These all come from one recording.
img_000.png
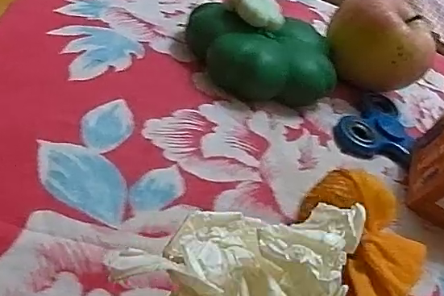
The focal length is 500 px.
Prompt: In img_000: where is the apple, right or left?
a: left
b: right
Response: b

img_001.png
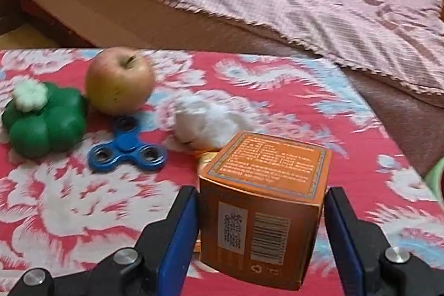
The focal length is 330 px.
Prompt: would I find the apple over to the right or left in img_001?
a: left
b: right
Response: a

